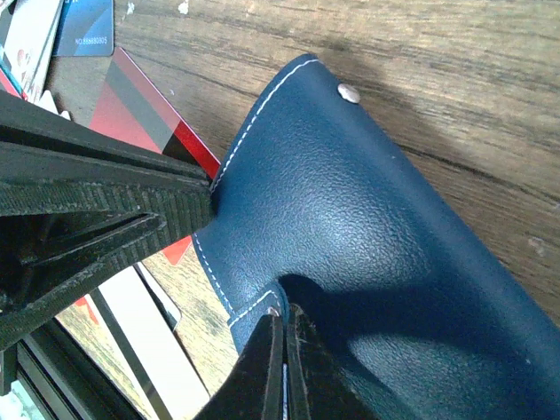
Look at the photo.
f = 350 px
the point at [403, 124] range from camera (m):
0.090
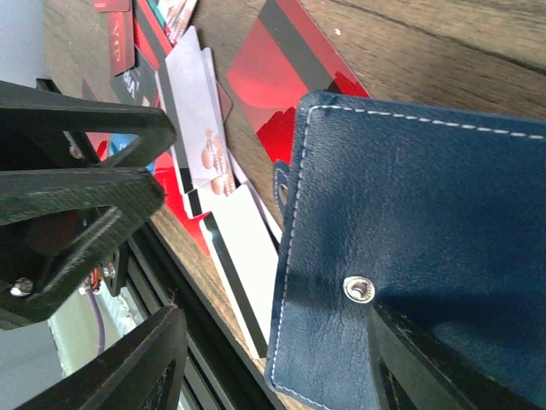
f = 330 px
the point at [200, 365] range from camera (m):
0.238
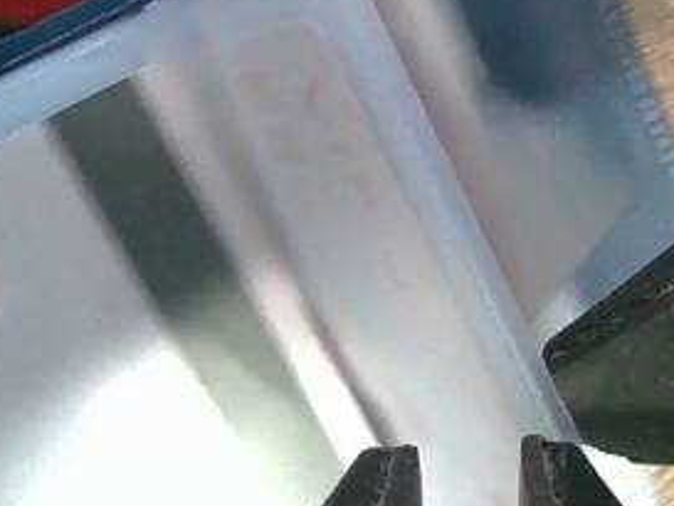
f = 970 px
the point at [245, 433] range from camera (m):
0.150
